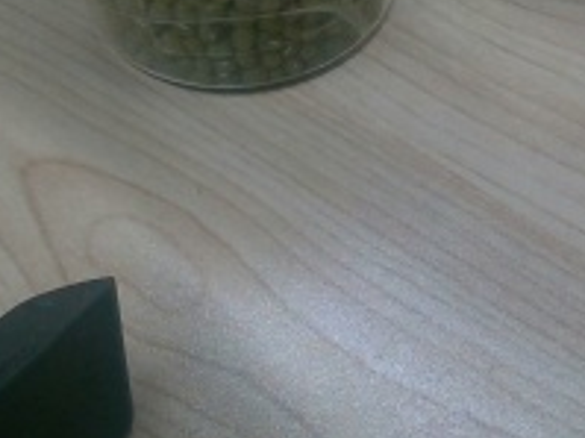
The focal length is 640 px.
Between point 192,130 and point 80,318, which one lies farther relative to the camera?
point 192,130

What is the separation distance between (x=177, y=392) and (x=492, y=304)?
0.178 ft

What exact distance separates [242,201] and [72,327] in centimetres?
5.2

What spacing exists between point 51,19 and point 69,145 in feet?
0.122

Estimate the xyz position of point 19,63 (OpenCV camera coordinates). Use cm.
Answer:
(-5.8, -3.3, 14.7)

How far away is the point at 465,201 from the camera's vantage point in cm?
11.7

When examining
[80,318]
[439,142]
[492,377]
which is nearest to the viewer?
[80,318]

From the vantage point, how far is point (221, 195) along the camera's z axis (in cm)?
12.4

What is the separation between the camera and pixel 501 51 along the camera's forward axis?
134 millimetres

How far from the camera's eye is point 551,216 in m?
0.113

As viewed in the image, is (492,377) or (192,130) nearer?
(492,377)

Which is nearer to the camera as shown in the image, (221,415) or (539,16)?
(221,415)

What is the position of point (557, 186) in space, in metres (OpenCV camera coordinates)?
(0.050, -0.006, 0.116)

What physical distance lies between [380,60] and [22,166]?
2.95 inches

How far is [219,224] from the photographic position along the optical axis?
12.1 cm

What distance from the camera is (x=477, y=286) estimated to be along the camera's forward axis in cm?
10.8

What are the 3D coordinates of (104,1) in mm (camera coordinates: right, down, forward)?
(-35, -41, 131)

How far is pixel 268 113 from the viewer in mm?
133

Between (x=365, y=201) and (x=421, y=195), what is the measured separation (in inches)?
0.42

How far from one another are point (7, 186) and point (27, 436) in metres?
0.075

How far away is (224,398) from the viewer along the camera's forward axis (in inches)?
4.08

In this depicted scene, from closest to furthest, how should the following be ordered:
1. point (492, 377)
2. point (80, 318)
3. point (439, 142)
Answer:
point (80, 318) < point (492, 377) < point (439, 142)

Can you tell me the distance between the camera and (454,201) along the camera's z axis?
11.7 cm
